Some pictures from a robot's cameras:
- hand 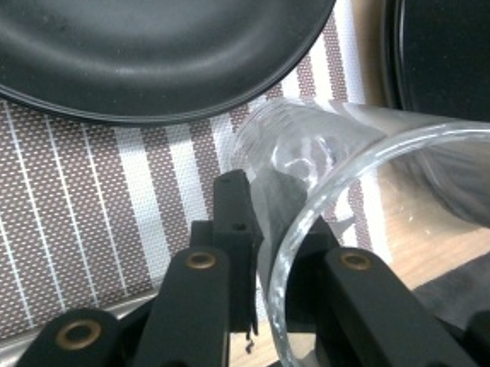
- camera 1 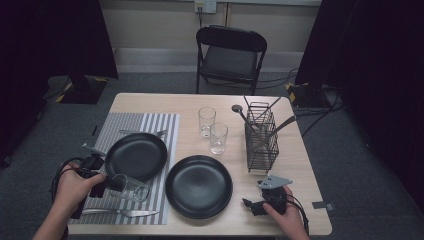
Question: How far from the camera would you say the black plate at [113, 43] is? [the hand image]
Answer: About 142 mm

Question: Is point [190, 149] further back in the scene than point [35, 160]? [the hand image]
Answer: Yes

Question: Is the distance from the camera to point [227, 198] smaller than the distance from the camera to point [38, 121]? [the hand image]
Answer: Yes

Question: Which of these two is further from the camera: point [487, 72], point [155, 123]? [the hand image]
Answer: Point [487, 72]

